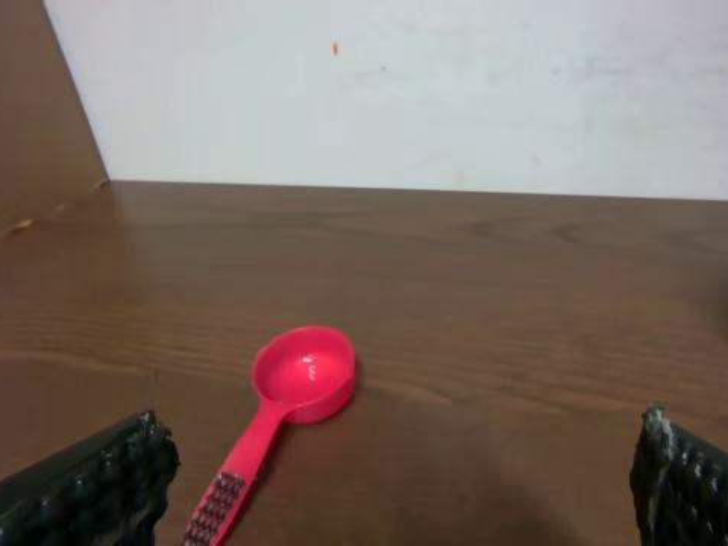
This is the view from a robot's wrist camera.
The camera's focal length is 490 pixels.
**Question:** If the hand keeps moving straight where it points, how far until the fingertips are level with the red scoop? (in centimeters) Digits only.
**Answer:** 19.6

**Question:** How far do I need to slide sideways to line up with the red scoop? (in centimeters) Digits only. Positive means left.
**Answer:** 6.9

